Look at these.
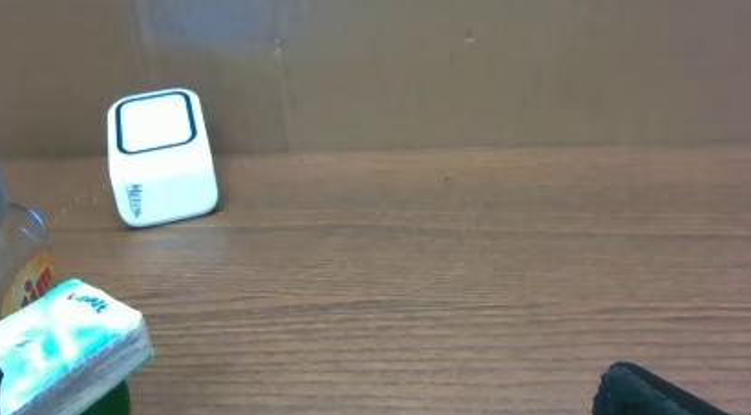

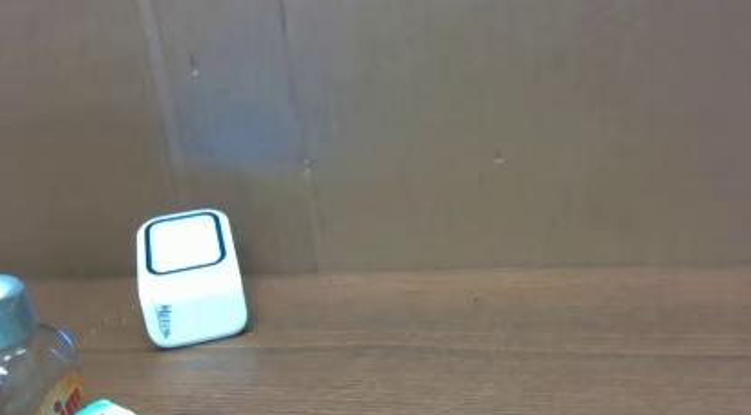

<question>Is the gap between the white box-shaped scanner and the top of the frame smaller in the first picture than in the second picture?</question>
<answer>yes</answer>
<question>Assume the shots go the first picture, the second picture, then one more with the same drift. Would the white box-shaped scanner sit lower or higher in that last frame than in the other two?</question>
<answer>lower</answer>
